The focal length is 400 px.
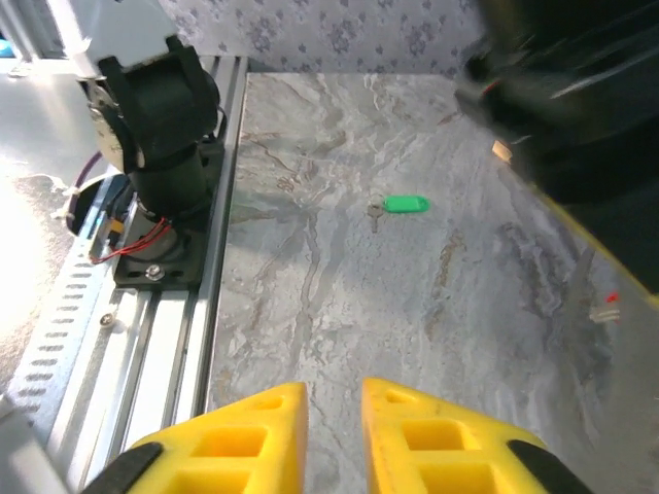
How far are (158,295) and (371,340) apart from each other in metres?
0.177

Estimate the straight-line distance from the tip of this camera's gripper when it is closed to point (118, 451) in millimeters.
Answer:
231

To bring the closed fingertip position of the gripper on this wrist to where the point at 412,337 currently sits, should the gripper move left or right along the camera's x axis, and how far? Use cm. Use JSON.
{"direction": "right", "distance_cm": 6.2}

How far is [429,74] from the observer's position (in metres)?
0.584

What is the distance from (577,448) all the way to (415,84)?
470 mm

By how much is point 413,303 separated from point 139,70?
0.264 m

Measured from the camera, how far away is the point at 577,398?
287 mm

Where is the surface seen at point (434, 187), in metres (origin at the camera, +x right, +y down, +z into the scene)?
(0.109, -0.063, 0.427)

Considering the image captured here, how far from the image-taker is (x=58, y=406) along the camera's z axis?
10.58 inches

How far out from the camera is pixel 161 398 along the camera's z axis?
276mm

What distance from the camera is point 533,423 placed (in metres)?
0.275

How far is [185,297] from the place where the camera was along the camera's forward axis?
328 millimetres

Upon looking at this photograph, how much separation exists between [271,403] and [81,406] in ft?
0.844

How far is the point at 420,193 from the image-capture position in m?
0.419

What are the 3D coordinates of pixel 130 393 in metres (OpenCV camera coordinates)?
(-0.139, 0.102, 0.277)

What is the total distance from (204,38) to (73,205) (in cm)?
32.5

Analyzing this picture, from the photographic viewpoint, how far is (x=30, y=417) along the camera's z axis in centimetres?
26.3

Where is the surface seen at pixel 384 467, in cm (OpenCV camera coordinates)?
(0.8, 3.3, 6.0)

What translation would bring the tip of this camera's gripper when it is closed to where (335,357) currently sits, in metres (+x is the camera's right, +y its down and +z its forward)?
(0.002, 0.047, 0.207)

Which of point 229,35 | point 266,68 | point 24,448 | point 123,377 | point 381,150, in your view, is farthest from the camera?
point 266,68

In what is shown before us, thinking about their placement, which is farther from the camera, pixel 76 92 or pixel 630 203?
pixel 76 92

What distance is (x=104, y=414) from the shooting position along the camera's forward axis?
0.267 metres

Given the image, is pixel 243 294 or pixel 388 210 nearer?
pixel 243 294

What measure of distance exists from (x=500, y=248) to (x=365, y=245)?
0.128 metres

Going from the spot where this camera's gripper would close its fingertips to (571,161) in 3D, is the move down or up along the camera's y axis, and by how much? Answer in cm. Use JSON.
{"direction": "up", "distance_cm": 5.5}

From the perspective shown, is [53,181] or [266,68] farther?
[266,68]

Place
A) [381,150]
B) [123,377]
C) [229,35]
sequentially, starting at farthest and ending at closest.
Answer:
[229,35]
[381,150]
[123,377]
